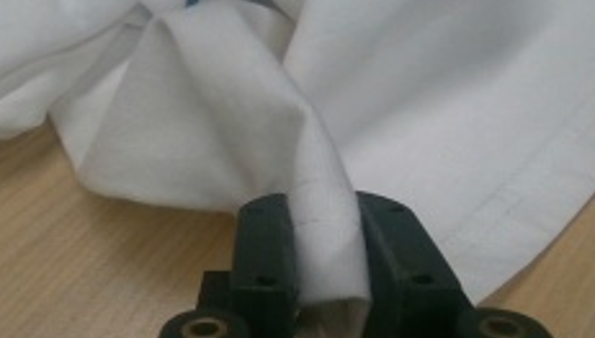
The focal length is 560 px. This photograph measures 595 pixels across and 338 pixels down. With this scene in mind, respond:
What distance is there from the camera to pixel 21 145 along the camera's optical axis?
15.1cm

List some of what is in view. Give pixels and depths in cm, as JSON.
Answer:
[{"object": "T-shirt", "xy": [323, 248], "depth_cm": 9.1}]

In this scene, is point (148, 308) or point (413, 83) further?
point (413, 83)

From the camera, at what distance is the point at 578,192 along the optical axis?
0.564 feet

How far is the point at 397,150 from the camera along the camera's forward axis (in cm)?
17.0

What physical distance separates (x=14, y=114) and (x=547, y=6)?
0.600 ft

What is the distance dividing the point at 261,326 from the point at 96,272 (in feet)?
0.260

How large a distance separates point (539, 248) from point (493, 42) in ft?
0.243

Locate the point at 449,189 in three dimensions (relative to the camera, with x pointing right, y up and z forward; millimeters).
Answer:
(44, -6, 165)

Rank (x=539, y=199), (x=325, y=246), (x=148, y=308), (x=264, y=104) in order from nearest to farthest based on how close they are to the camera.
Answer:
(x=325, y=246)
(x=264, y=104)
(x=148, y=308)
(x=539, y=199)

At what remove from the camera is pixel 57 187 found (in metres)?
0.148

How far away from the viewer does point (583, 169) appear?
17.7 centimetres

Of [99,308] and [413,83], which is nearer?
[99,308]

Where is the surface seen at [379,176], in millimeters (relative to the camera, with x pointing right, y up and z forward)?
(23, -2, 164)

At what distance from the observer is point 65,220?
0.471 feet

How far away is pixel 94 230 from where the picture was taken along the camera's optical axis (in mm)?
143

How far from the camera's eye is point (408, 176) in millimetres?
165

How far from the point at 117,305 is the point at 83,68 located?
0.075 meters
